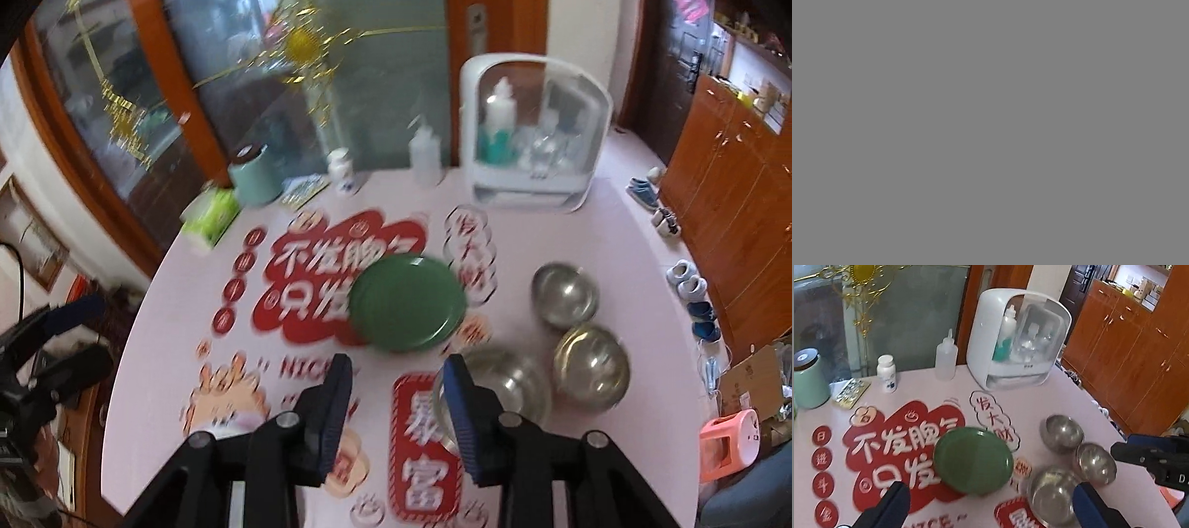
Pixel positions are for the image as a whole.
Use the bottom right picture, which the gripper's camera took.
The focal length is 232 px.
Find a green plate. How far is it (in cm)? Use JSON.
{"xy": [974, 460], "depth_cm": 51.3}
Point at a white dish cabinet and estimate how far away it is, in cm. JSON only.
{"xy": [1017, 343], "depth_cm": 63.6}
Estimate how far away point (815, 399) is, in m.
0.487
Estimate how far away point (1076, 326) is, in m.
2.164
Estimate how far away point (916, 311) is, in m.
0.594
